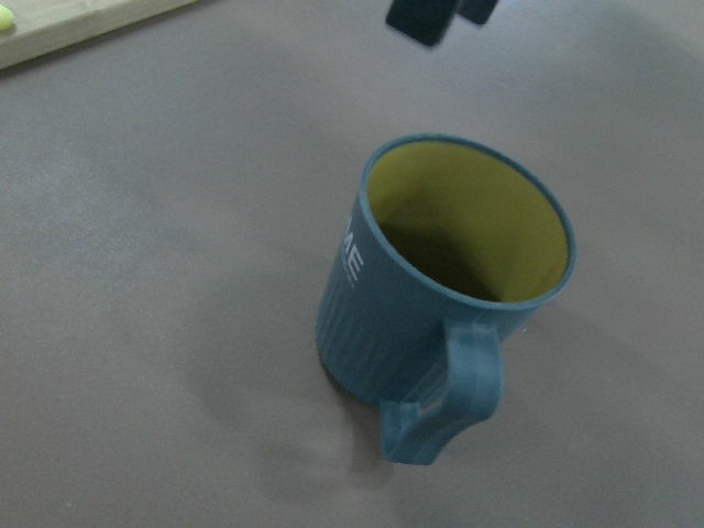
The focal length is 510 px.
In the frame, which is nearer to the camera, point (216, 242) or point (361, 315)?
point (361, 315)

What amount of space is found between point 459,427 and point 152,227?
0.180m

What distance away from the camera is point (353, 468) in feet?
0.699

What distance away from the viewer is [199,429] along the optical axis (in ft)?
0.680

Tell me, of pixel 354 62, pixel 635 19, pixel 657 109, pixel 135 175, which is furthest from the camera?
pixel 635 19

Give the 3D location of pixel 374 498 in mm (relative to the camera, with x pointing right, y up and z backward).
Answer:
(9, -94, -208)

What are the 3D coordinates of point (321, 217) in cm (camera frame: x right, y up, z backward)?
(-1.8, 2.8, -29.1)

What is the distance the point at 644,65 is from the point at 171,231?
0.503 m

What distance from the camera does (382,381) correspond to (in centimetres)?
20.7

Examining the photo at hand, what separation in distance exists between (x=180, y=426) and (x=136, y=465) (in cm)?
2.1

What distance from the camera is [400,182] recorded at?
0.681ft

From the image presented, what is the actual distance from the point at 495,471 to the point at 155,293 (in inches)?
6.86

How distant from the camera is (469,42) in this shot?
1.501 ft

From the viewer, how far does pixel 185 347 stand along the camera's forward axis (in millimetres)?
226

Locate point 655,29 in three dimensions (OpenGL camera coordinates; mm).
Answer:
(348, 274, -585)

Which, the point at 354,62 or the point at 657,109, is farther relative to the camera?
the point at 657,109

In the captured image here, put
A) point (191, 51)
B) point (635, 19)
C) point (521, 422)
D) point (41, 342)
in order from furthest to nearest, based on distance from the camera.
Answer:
point (635, 19), point (191, 51), point (521, 422), point (41, 342)

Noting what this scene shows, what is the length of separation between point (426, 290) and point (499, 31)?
417 millimetres

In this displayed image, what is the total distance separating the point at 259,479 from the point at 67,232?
148 millimetres

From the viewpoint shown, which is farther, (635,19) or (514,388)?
(635,19)

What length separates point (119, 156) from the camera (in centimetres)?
28.1

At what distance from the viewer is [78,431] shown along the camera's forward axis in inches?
7.71

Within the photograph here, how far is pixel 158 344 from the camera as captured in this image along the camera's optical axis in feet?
0.735
